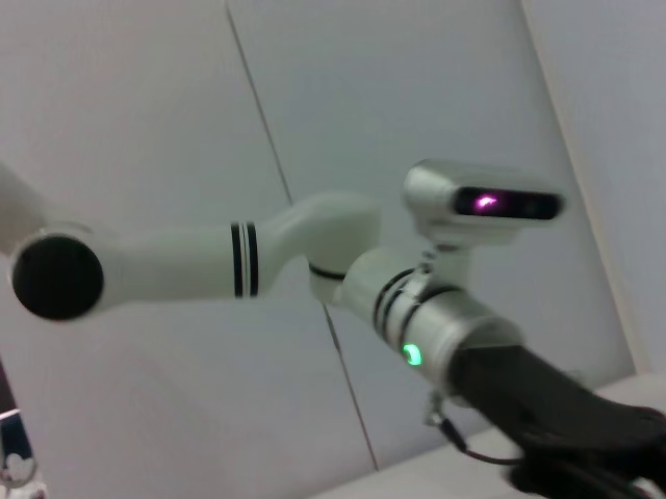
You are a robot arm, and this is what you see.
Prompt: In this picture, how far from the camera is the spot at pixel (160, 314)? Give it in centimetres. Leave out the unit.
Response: 80

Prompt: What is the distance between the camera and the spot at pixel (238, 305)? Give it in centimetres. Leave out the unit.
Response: 82

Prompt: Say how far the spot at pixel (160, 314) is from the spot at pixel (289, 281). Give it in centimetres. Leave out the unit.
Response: 17

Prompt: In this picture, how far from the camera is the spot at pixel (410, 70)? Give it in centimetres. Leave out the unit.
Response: 85

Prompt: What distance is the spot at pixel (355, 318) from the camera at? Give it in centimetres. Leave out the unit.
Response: 84

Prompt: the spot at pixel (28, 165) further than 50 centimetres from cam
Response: Yes

